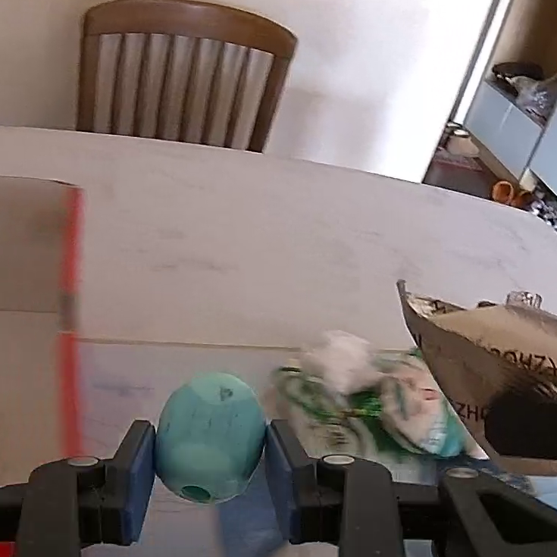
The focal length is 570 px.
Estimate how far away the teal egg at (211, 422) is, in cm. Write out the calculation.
Physical span ~ 3.4 cm
Edge pixels: (199, 503), (220, 372)
Apparent span = sqrt((220 - 199)**2 + (503 - 372)**2) = 133 px
Depth = focal length * physical span / apparent span = 570 * 3.4 / 133 = 14.6 cm
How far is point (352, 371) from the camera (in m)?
0.380
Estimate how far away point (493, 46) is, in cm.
265.4
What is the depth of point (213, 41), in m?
1.116
